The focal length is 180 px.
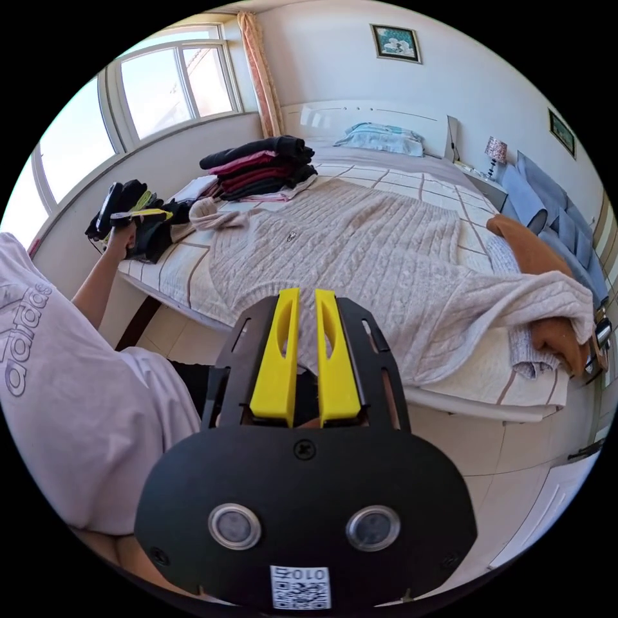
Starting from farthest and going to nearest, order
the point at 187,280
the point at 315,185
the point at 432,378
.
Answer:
the point at 315,185 → the point at 187,280 → the point at 432,378

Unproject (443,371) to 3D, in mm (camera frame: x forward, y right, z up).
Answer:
(222, 201, -84)

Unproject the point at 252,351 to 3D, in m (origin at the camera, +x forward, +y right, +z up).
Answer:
(0.079, -0.026, -0.016)

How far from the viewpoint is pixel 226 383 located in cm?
7.0

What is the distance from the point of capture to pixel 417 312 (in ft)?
0.79

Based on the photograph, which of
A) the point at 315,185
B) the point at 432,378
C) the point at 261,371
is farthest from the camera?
the point at 315,185

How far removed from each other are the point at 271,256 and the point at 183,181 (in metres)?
1.39

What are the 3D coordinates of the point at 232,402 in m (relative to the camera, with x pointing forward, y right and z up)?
(0.060, -0.030, -0.033)

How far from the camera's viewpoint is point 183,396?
25.2 cm

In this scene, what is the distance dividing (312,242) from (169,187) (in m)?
1.39

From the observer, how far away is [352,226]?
1.266 ft

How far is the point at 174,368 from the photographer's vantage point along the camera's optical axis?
287mm

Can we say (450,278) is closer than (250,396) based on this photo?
No

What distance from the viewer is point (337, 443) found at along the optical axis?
0.151ft

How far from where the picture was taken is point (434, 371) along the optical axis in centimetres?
23.1

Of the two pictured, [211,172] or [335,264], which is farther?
[211,172]

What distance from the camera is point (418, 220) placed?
397 millimetres

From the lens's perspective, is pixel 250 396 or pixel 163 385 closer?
pixel 250 396

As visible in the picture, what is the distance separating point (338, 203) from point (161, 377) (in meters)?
0.60

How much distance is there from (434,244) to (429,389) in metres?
0.31

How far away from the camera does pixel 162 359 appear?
0.29 meters

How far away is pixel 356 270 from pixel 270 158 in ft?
1.54

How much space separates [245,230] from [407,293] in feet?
1.30
